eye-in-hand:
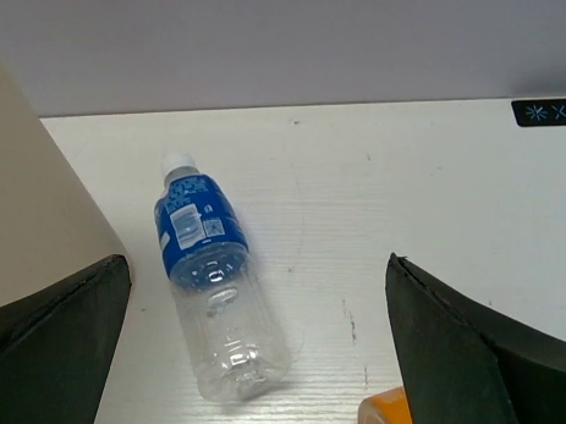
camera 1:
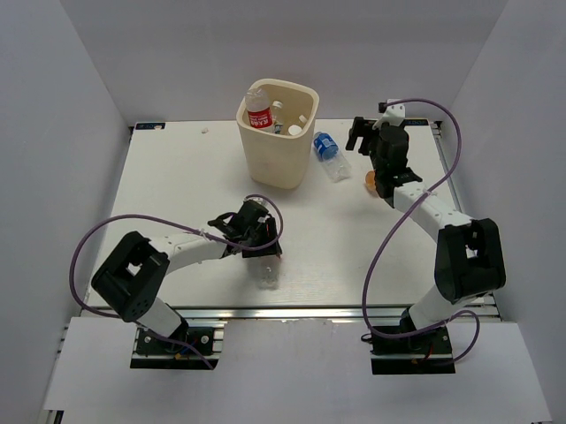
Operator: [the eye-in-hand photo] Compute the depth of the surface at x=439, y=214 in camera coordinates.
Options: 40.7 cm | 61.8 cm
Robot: 40.7 cm
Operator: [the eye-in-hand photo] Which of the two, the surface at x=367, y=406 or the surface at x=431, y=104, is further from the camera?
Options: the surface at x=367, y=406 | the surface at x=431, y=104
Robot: the surface at x=431, y=104
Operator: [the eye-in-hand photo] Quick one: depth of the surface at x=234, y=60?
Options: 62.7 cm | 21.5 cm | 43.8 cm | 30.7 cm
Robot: 43.8 cm
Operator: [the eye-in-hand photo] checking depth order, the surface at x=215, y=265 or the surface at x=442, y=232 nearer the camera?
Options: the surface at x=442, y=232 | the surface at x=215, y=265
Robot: the surface at x=215, y=265
